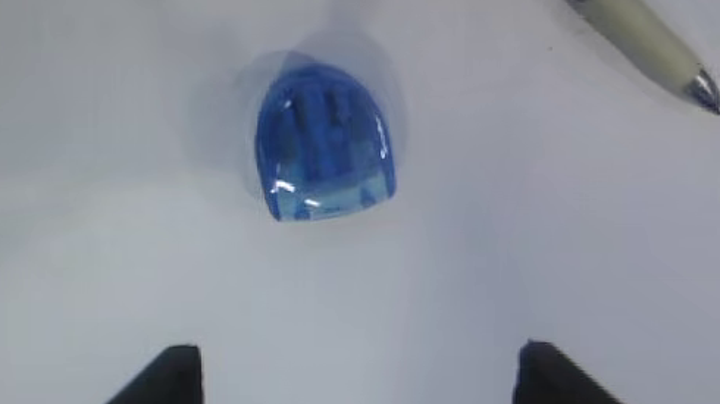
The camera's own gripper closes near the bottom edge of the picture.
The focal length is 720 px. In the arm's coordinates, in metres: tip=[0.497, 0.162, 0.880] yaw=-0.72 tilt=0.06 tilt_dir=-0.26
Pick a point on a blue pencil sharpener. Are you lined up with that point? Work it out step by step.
Blue pencil sharpener: pixel (324, 141)
Where the gripper would land: (341, 223)
Gap right in the image ≈ -0.004 m
Gap up in the image ≈ 0.023 m
Image right, in the arm's axes = (cos(yaw), sin(yaw)) = (cos(-0.72), sin(-0.72)) = (0.752, -0.659)
Image up, in the arm's axes = (-sin(yaw), cos(yaw)) = (0.659, 0.752)
Move = gap right * image right + gap up * image up = -0.004 * (0.752, -0.659) + 0.023 * (0.659, 0.752) = (0.012, 0.020) m
Goal = tip + move = (0.497, 0.162) + (0.012, 0.020) = (0.509, 0.182) m
Length of the move = sqrt(0.012^2 + 0.020^2) = 0.023 m
Lined up (within 0.02 m)? 0.023 >= 0.02, so no
